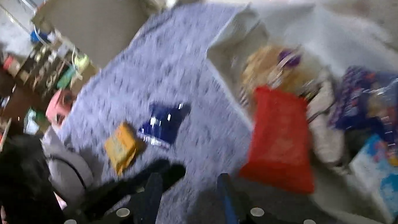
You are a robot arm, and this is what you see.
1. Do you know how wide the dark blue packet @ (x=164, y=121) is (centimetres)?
5.4 cm wide.
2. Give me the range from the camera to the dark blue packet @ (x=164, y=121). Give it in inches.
It's roughly 11.7 in from the lens.
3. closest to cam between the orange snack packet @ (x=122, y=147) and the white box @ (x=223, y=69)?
The white box is closest.
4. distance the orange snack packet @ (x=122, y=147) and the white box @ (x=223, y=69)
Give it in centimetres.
They're about 22.7 cm apart.
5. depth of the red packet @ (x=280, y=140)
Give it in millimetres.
That's 134 mm.
